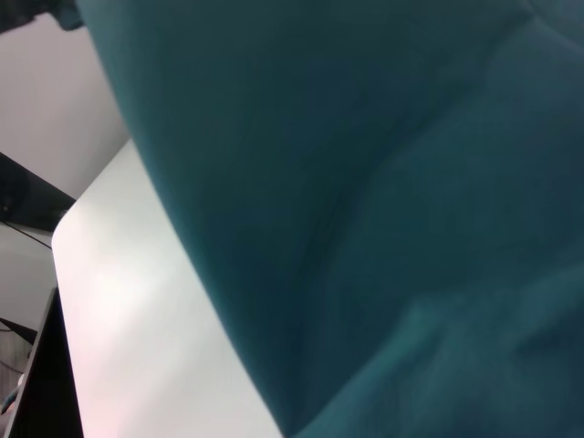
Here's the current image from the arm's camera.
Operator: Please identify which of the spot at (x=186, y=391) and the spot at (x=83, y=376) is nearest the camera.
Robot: the spot at (x=186, y=391)
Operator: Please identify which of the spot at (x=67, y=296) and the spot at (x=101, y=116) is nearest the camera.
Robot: the spot at (x=67, y=296)
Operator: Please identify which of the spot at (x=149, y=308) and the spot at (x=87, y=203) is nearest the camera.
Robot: the spot at (x=149, y=308)
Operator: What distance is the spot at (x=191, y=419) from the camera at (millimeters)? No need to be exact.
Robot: 328 mm
